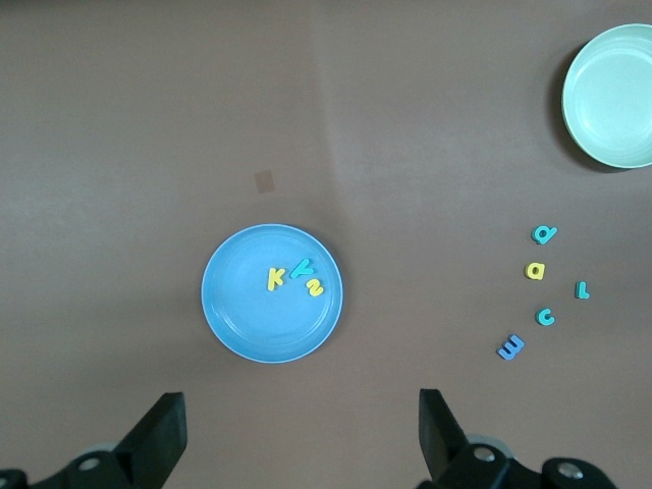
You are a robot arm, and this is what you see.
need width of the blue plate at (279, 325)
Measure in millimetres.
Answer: 197
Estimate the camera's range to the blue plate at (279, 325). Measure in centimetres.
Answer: 57.5
